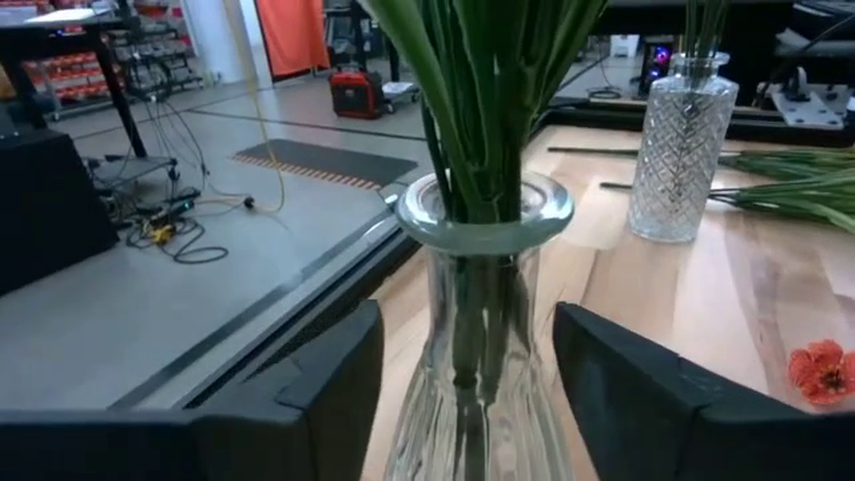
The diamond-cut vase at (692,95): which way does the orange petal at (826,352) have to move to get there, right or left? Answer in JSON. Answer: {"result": "left"}
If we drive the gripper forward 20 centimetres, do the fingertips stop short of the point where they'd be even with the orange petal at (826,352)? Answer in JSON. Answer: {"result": false}
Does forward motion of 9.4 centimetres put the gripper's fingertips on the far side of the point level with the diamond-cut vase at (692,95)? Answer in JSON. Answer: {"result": false}
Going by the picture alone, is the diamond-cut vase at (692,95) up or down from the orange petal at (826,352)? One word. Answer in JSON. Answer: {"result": "up"}
